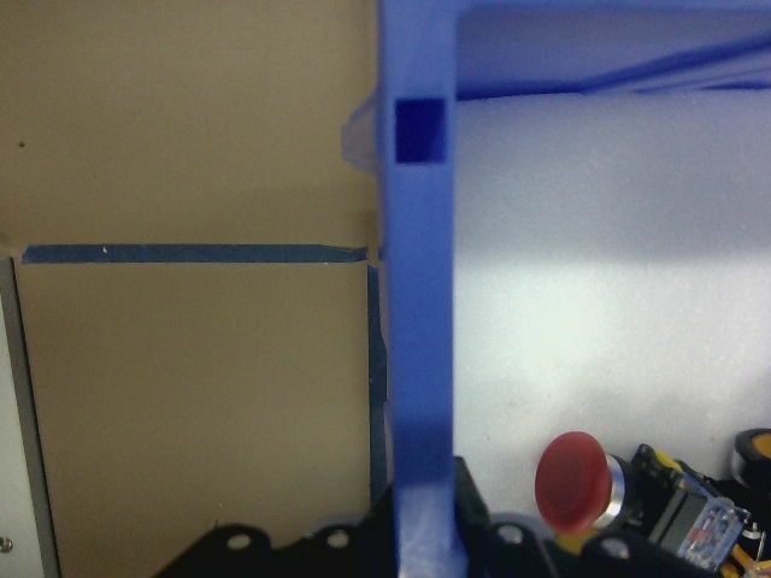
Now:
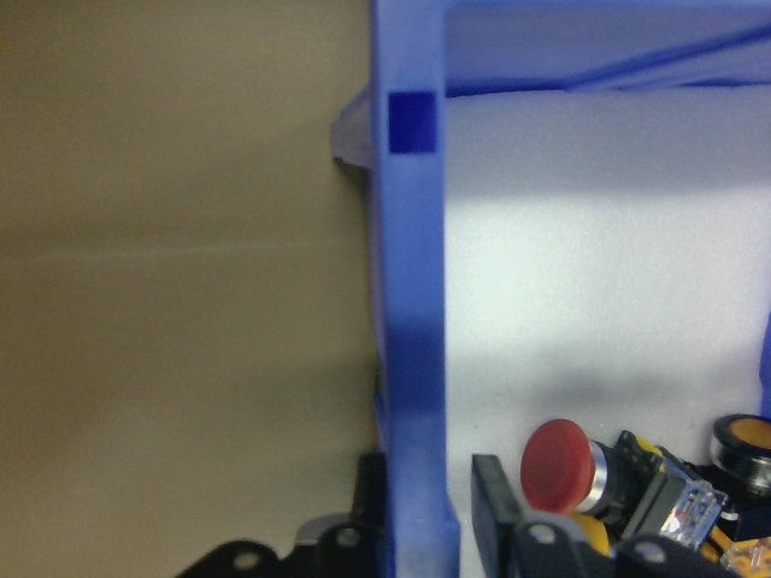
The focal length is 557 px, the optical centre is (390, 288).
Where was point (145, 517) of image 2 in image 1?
[136, 40]
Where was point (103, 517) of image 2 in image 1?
[98, 34]
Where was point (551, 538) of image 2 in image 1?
on the gripper
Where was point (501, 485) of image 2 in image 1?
on the gripper
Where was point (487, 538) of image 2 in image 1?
on the gripper
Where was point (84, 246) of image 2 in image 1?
out of view
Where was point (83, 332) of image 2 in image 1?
out of view
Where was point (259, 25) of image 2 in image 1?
out of view
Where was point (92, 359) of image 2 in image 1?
out of view
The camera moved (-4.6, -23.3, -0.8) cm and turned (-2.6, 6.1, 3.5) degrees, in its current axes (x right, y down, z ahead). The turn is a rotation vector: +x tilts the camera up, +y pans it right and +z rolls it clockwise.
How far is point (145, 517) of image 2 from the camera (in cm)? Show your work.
In image 1: (136, 40)
Lens distortion: small
Corrected for the turn = (136, 40) rotated by (2.6, -6.1, -3.5) degrees = (37, 12)
Shift in y = 12 - 517 = -505 px
Pixels from centre = 12 - 288 = -276 px
Depth = (focal length * move down - pixels from centre * move ahead) / shift = (557 * (-23.3) - (-276) * (-0.8)) / (-505) = (-12978.1 - 220.8) / (-505) = -13198.9 / (-505) = 26.1 cm
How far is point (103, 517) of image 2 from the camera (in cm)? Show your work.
In image 1: (98, 34)
Lens distortion: small
Corrected for the turn = (98, 34) rotated by (2.6, -6.1, -3.5) degrees = (-8, 6)
Shift in y = 6 - 517 = -511 px
Pixels from centre = 6 - 288 = -282 px
Depth = (focal length * move down - pixels from centre * move ahead) / shift = (557 * (-23.3) - (-282) * (-0.8)) / (-511) = (-12978.1 - 225.6) / (-511) = -13203.7 / (-511) = 25.8 cm
